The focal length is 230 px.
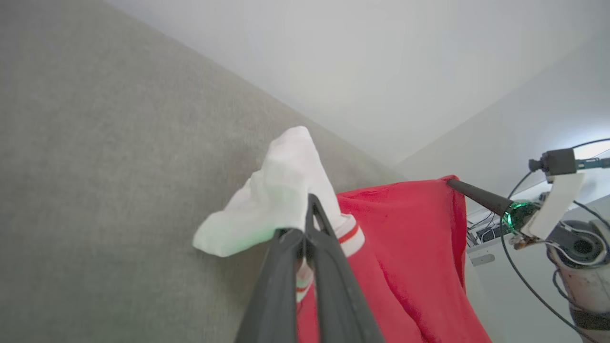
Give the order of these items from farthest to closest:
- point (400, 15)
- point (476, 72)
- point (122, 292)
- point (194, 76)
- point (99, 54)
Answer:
point (476, 72) → point (400, 15) → point (194, 76) → point (99, 54) → point (122, 292)

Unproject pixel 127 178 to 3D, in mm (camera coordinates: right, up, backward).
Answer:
(-125, -11, -164)

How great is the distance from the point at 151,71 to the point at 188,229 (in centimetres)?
18.0

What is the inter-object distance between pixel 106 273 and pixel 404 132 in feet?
2.283

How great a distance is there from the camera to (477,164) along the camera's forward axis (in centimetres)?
84.8

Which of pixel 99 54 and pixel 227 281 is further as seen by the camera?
pixel 99 54

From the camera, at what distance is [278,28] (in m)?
0.426

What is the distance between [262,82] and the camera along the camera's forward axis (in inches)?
19.64

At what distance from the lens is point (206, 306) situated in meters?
0.149

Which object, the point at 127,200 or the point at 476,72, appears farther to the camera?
the point at 476,72

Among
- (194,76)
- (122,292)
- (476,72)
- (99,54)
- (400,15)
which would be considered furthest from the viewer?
(476,72)

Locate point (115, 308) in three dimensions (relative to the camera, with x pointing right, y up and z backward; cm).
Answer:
(-10.3, -7.9, -12.3)

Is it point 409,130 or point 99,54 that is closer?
point 99,54

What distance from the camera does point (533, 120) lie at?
0.697 meters

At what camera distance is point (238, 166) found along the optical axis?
0.232m

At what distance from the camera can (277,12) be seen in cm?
40.6

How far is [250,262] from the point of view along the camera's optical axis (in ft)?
0.592

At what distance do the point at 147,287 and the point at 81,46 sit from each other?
22.6cm

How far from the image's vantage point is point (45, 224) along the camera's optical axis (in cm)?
12.4

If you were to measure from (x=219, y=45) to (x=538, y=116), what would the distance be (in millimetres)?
905

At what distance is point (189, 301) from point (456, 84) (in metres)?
0.672

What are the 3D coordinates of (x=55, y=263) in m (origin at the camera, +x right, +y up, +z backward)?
(-0.132, -0.054, -0.118)

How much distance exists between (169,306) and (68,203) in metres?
0.087
